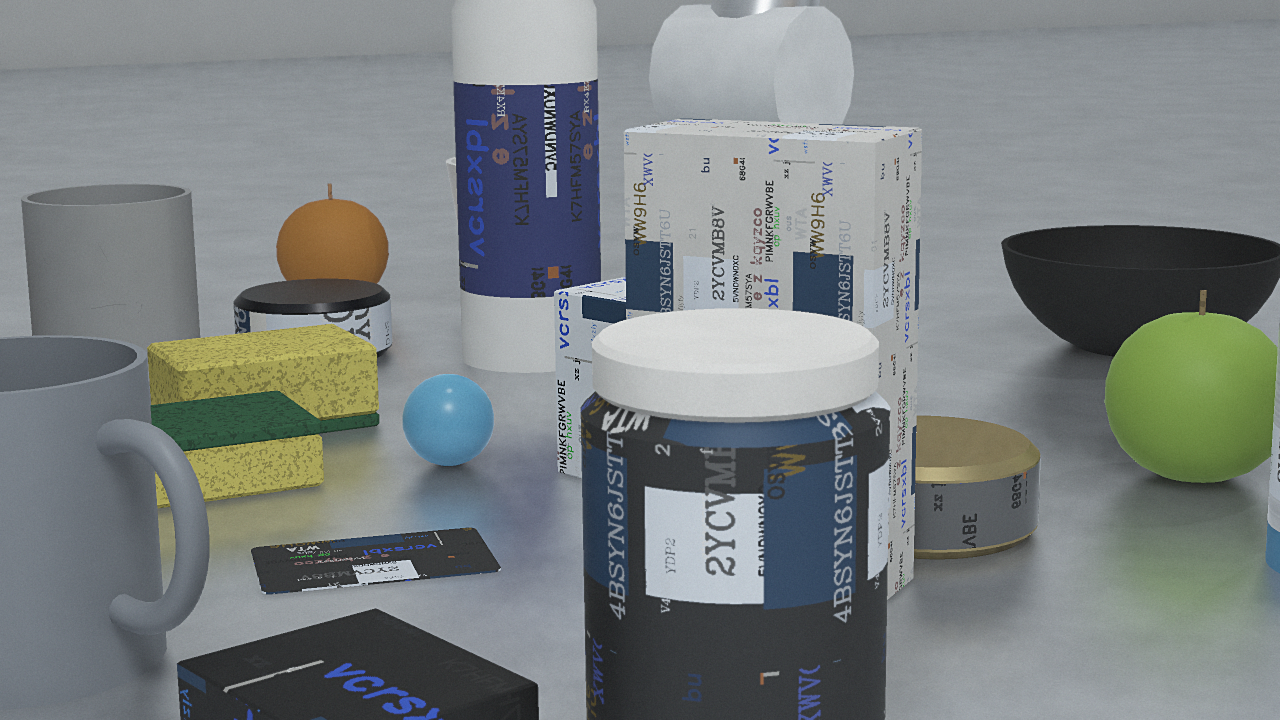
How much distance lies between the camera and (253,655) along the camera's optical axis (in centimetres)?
55.7

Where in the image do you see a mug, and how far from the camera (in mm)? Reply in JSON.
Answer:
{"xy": [112, 262], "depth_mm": 989}

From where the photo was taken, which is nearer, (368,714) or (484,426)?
(368,714)

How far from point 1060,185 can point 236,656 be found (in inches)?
50.68

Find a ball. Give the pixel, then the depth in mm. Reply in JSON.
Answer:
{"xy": [448, 419], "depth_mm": 827}

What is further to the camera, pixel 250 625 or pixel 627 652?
pixel 250 625

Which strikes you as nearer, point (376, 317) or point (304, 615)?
point (304, 615)

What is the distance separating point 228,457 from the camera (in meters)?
0.80

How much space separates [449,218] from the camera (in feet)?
5.16

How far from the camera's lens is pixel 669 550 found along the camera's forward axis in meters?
0.49

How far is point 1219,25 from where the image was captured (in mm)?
4277

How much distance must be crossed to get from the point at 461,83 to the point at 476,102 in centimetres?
1.5

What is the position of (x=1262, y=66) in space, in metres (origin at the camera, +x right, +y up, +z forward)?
(0.982, 0.463, 3.079)

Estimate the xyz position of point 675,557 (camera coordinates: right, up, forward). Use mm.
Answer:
(9, -50, 493)

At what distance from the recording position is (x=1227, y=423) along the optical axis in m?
0.77

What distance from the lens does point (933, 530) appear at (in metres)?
0.71

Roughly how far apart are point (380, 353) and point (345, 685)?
53.9 centimetres

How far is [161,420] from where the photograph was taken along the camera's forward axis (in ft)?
2.68

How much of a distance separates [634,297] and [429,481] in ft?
0.62
